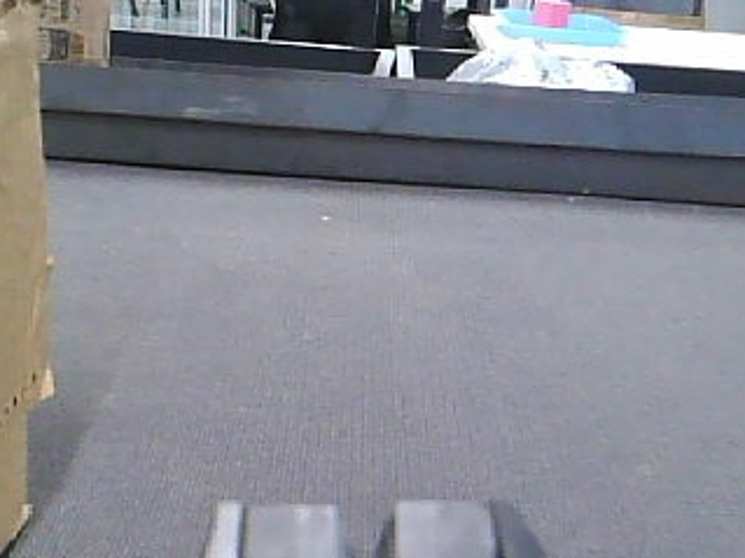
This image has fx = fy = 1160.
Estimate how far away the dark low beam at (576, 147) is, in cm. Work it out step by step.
Physical size: about 8.3 cm
Opposite edges: (574, 191), (580, 93)
Size in pixels = sqrt((580 - 574)^2 + (191 - 93)^2) = 98 px
Distance from the camera = focal length * physical size / size in pixels = 1160 * 8.3 / 98 = 98.2 cm
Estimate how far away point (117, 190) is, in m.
0.899
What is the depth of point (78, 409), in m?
0.530
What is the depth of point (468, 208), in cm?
91.3
